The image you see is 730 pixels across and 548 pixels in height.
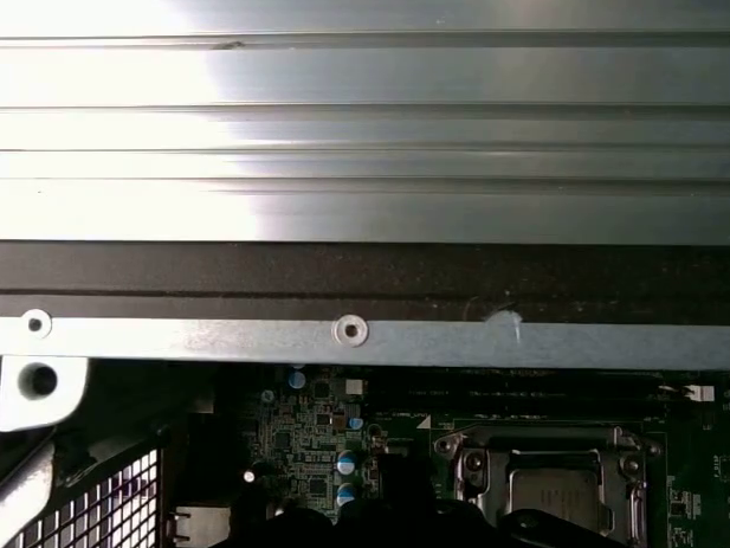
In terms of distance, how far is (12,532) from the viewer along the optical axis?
0.086 metres

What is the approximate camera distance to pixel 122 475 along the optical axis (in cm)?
15.8

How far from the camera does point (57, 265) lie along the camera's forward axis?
73mm

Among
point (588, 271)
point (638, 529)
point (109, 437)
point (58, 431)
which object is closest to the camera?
point (588, 271)

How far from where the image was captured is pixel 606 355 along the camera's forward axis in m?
0.069

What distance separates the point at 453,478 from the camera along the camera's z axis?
0.212 metres

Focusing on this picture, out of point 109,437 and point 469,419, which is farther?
point 469,419

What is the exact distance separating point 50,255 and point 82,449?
5.2 centimetres

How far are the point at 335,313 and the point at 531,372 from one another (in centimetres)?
16.7

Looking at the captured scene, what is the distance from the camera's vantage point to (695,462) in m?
0.208

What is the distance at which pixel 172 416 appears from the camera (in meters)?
0.163

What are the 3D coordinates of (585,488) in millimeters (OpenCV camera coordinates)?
(97, 94, 202)

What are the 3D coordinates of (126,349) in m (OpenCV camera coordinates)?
(-0.038, 0.012, 0.073)

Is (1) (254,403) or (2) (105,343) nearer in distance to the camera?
(2) (105,343)

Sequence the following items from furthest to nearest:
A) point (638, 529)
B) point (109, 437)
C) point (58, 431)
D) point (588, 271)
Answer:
point (638, 529), point (109, 437), point (58, 431), point (588, 271)

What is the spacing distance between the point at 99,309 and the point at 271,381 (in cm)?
15.3

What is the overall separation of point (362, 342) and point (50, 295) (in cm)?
5.0

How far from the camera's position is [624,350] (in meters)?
0.069

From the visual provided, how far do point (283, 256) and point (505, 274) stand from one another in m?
0.033

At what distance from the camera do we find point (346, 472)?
0.208 m

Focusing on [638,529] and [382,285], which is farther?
[638,529]

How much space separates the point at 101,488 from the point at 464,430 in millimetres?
145

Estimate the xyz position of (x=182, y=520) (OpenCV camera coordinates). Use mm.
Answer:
(-74, 100, 188)
